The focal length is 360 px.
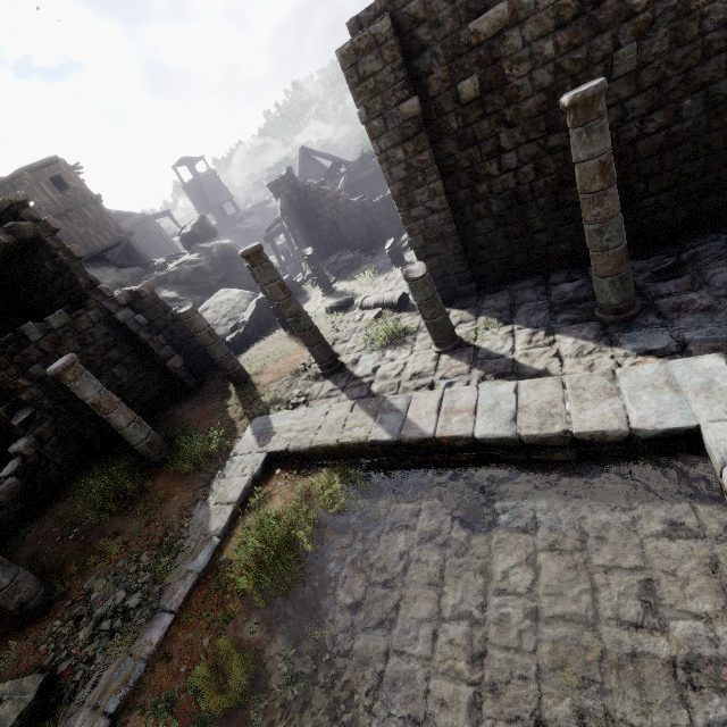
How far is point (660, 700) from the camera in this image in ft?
10.6

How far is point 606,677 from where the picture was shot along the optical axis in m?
3.48

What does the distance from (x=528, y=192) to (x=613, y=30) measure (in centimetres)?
295

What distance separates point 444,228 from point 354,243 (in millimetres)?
12503

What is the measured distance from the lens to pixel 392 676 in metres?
4.27

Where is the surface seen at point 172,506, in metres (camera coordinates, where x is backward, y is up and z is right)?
(-8.11, -3.18, -4.27)

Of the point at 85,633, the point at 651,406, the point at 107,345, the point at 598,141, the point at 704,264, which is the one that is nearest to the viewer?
the point at 651,406

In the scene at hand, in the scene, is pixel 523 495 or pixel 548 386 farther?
pixel 548 386

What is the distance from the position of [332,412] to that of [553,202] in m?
7.23

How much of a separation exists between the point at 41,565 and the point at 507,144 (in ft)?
44.6

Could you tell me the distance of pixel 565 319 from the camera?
304 inches

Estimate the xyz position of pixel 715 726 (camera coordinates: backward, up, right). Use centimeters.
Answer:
(-298, -298, 288)

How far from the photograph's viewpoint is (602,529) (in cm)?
450

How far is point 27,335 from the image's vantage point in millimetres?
9562

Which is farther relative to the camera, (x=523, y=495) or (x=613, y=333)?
(x=613, y=333)

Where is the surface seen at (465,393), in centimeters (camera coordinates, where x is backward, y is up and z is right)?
(-669, -55, 187)

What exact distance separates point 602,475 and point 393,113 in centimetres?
830

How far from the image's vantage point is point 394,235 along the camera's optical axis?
20328 mm

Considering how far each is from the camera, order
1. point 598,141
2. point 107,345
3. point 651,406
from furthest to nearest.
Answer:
point 107,345
point 598,141
point 651,406

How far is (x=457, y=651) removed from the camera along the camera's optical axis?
4.18m

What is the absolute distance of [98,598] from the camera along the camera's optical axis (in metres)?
6.70

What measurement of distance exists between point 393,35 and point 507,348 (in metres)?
6.80

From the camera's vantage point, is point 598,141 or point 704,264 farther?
point 704,264
